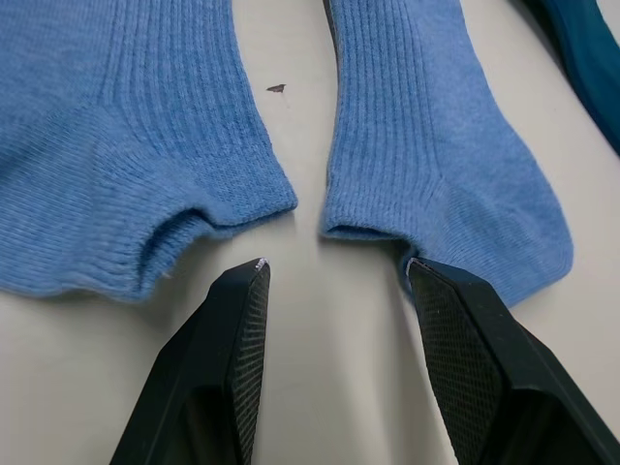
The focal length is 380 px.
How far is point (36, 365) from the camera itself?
0.259 ft

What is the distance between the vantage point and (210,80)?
11.1 centimetres

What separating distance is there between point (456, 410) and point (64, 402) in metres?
0.081

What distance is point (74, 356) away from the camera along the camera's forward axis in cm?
8.2

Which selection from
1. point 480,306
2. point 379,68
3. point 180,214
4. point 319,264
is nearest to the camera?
point 480,306

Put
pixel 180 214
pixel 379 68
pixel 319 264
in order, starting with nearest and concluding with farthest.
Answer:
pixel 180 214 → pixel 319 264 → pixel 379 68

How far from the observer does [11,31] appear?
9.6 centimetres

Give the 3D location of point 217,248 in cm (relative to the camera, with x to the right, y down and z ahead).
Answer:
(-2.4, 0.4, 10.1)

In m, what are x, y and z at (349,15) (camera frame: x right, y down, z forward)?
(0.015, -0.082, 0.140)

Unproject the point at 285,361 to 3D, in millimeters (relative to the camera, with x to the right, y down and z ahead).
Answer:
(-6, 34, 99)

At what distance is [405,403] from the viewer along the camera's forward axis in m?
0.108

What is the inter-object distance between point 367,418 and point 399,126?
9.2cm

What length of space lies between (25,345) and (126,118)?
0.058 meters

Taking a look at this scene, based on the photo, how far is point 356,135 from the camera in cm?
12.6

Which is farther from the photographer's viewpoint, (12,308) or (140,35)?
(140,35)

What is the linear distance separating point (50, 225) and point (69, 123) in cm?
2.6

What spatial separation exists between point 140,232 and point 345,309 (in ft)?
0.196

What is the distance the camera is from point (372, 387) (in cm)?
10.6

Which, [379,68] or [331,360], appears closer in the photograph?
[331,360]

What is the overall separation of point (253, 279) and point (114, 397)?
0.042 metres

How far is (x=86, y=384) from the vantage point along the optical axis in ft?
0.266

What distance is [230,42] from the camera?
0.117 metres

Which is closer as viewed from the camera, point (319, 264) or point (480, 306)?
point (480, 306)
